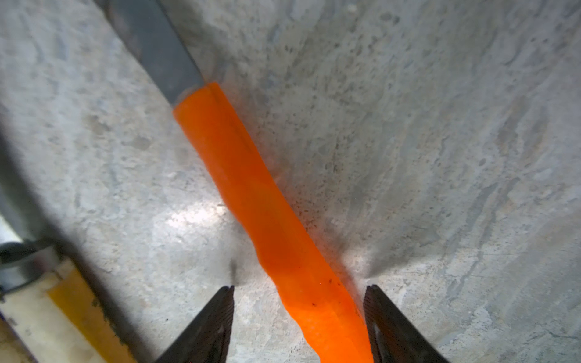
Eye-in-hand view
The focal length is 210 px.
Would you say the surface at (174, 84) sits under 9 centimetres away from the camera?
Yes.
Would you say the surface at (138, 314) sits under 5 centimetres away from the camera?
No.
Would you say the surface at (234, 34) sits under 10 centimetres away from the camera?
Yes.
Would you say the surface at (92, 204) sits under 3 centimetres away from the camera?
No.
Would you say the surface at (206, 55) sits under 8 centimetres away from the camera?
Yes.
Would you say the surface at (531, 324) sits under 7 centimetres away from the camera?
No.
